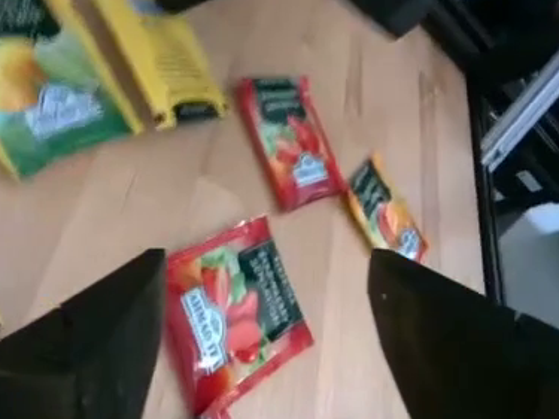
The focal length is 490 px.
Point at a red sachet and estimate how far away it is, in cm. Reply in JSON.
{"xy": [231, 303], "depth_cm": 20.5}
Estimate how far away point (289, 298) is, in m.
0.232
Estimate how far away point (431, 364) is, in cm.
7.5
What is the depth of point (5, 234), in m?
0.160
